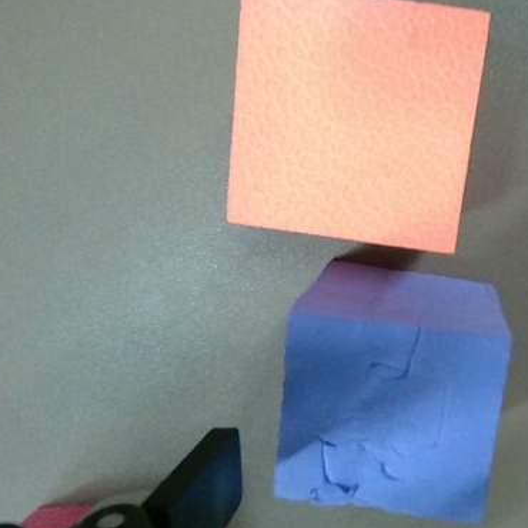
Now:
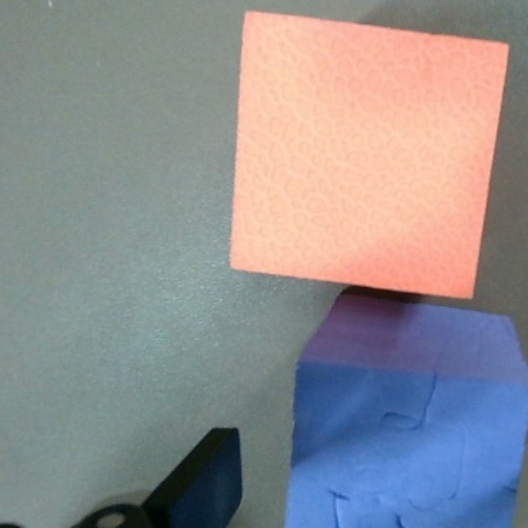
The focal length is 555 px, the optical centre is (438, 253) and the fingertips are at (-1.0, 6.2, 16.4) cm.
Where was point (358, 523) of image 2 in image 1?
[344, 469]
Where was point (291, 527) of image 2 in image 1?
[281, 474]
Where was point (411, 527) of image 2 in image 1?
[395, 473]
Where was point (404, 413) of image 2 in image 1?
[389, 363]
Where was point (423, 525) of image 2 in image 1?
[405, 472]
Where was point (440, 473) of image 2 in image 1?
[422, 421]
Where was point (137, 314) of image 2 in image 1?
[135, 279]
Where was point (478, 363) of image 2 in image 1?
[460, 319]
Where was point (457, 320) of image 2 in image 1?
[442, 285]
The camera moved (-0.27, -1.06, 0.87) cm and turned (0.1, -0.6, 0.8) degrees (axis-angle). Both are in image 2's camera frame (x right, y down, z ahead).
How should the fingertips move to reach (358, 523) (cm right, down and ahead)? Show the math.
Same point in image 1: (344, 469)
Lens distortion: small
With the camera's turn undone = (344, 469) rotated by (-0.1, 0.6, -0.8) degrees = (353, 471)
Shift in y = 471 - 523 = -52 px
Pixels from centre = 471 - 253 = 218 px
Depth = (focal length · move down - pixels from centre · move ahead) / shift = (555 · (-1.06) - 218 · 0.87) / (-52) = (-588.3 - 189.66) / (-52) = -777.96 / (-52) = 15.0 cm
Right of the camera = (x - centre x) · depth / focal length = (358 - 438) · 15.0 / 555 = -2.2 cm
Down from the camera = (y - centre y) · depth / focal length = (523 - 253) · 15.0 / 555 = 7.3 cm
From the fingertips = (right, down, depth) - fingertips = (-2.2, 7.3, 15.0) - (-1.0, 6.2, 16.4) = (-1.2, 1.1, -1.4) cm
Between the fingers? yes
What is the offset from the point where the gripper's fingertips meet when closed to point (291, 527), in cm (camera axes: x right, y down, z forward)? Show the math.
Same point in image 1: (281, 474)
Lens distortion: small
With the camera's turn undone = (281, 474) rotated by (-0.1, 0.6, -0.8) degrees = (290, 477)
Shift in y = 477 - 527 = -50 px
Pixels from centre = 477 - 253 = 224 px
Depth = (focal length · move down - pixels from centre · move ahead) / shift = (555 · (-1.06) - 224 · 0.87) / (-50) = (-588.3 - 194.88) / (-50) = -783.18 / (-50) = 15.7 cm
Right of the camera = (x - centre x) · depth / focal length = (291 - 438) · 15.7 / 555 = -4.2 cm
Down from the camera = (y - centre y) · depth / focal length = (527 - 253) · 15.7 / 555 = 7.8 cm
From the fingertips = (right, down, depth) - fingertips = (-4.2, 7.8, 15.7) - (-1.0, 6.2, 16.4) = (-3.2, 1.6, -0.7) cm
Between the fingers? maybe
